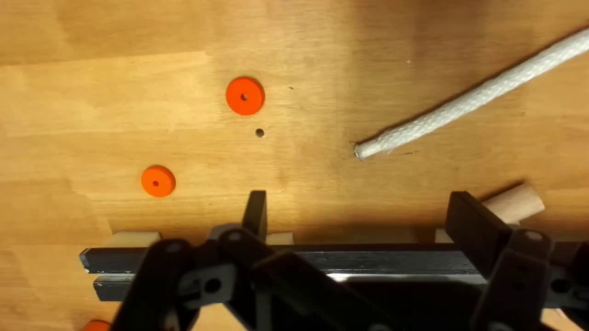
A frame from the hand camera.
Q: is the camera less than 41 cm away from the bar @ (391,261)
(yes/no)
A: yes
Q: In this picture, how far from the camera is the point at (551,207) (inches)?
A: Looks like 13.3 in.
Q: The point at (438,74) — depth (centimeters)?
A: The camera is 30.4 cm from the point at (438,74).
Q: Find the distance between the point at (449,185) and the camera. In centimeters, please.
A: 34.5 cm or so.
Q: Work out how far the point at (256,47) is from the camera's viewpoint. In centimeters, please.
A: Maybe 31.7 cm.
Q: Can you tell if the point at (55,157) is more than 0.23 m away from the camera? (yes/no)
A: yes
